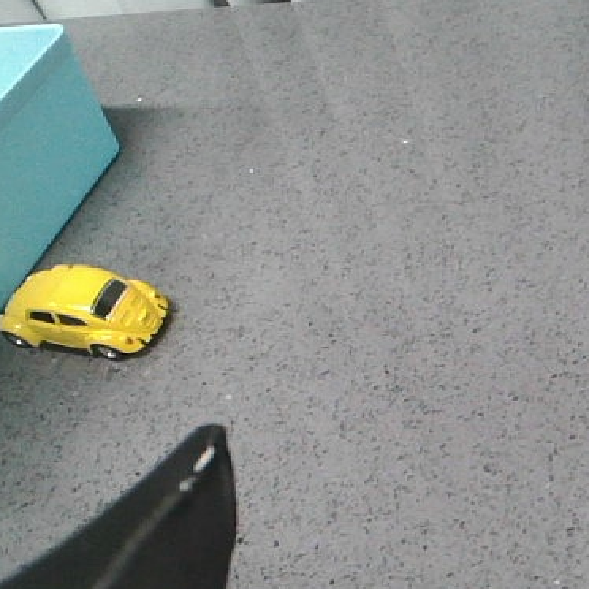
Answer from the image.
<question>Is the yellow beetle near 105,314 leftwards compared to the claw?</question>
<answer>Yes</answer>
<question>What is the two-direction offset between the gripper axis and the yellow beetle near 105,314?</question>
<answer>Left 0.177 m / down 0.111 m</answer>
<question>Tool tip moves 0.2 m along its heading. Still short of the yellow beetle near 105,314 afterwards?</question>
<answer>Yes</answer>
